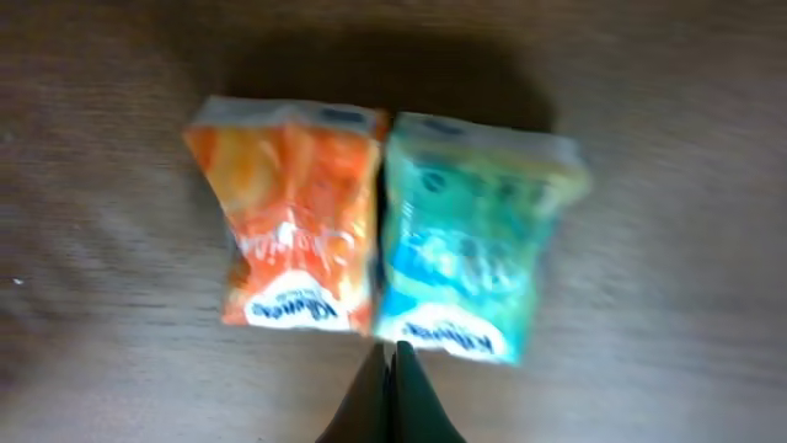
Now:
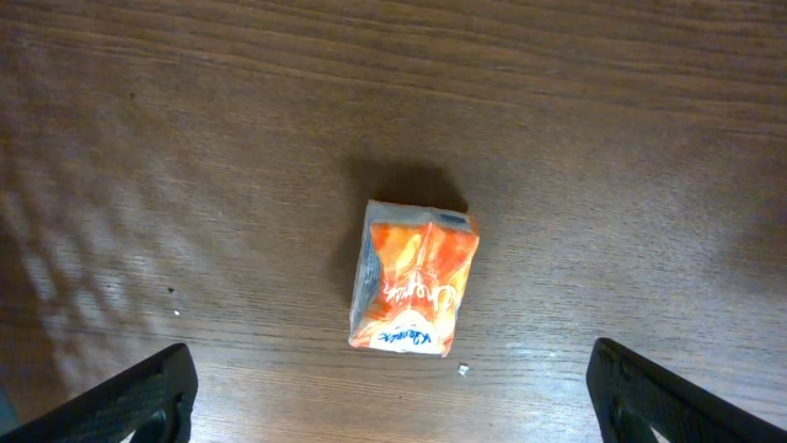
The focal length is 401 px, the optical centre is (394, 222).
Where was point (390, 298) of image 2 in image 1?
[247, 253]
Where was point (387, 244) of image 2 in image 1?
[217, 162]
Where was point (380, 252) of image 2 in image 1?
[209, 177]
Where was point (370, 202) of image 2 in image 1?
[209, 99]
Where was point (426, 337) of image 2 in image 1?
[327, 310]
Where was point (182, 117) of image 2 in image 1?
out of view
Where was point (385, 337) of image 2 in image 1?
[264, 312]
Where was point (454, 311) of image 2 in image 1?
[363, 270]
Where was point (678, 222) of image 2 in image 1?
[753, 100]
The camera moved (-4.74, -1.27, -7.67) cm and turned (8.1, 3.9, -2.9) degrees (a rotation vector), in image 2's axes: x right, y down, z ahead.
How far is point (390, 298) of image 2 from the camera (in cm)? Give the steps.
Match in image 1: (247, 253)
Lens distortion: small
With the camera's turn undone = (247, 253) rotated by (-8.1, -3.9, 2.9) degrees = (209, 304)
Shift in x = 209 - 390 = -181 px
Pixels from centre = 209 - 394 = -185 px
Depth = (focal length * move right - pixels from centre * move ahead) / shift = (401 * (-4.74) - (-185) * (-7.67)) / (-181) = (-1900.74 - 1418.95) / (-181) = -3319.69 / (-181) = 18.3 cm
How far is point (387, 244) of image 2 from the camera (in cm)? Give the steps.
Match in image 1: (217, 162)
Lens distortion: small
With the camera's turn undone = (217, 162) rotated by (-8.1, -3.9, 2.9) degrees = (188, 208)
Shift in x = 188 - 387 = -199 px
Pixels from centre = 188 - 394 = -206 px
Depth = (focal length * move right - pixels from centre * move ahead) / shift = (401 * (-4.74) - (-206) * (-7.67)) / (-199) = (-1900.74 - 1580.02) / (-199) = -3480.76 / (-199) = 17.5 cm
